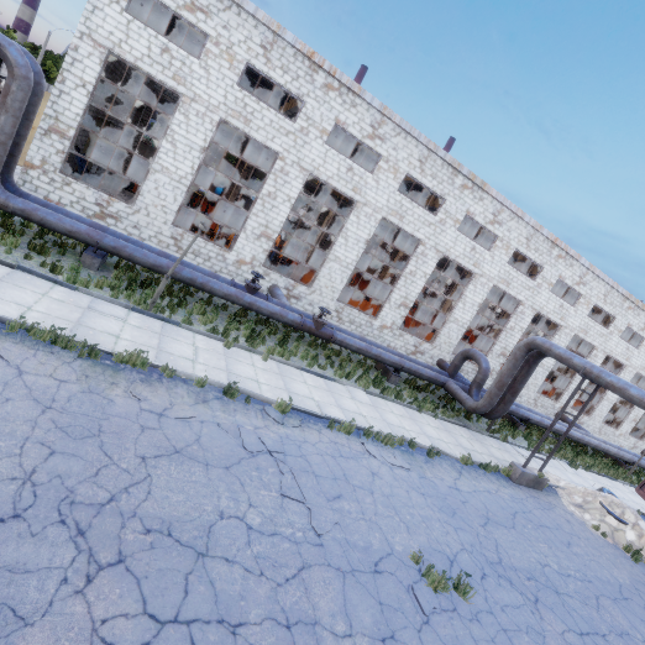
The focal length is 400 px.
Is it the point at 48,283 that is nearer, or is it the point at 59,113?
the point at 48,283

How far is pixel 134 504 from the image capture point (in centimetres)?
631

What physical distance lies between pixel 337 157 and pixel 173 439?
49.8 feet

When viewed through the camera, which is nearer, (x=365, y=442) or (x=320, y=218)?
(x=365, y=442)

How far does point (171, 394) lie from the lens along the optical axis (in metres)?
9.36

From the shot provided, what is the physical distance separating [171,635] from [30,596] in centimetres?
161

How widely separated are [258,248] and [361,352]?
279 inches

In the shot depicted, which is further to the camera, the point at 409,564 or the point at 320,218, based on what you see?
the point at 320,218

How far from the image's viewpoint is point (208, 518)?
6.75 m

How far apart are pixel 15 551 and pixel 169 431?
3317mm

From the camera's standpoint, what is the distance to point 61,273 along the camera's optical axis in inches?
474

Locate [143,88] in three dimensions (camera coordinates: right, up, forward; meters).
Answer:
(-13.18, 17.42, 28.89)

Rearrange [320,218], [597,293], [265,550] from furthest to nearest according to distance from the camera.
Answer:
[320,218] → [597,293] → [265,550]

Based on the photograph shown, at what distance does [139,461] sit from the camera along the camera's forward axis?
7115 millimetres

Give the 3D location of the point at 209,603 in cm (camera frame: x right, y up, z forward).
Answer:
(-148, -370, 552)

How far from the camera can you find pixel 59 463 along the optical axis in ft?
20.7

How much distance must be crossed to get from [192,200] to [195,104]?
45.0 ft

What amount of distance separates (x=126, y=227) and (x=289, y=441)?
1274cm

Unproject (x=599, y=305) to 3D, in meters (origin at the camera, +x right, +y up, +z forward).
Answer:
(19.98, 1.24, 27.61)

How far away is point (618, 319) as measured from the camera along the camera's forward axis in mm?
28705

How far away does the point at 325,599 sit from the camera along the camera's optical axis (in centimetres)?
645

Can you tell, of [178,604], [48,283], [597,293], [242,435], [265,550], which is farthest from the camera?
[597,293]

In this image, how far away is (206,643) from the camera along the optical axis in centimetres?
509
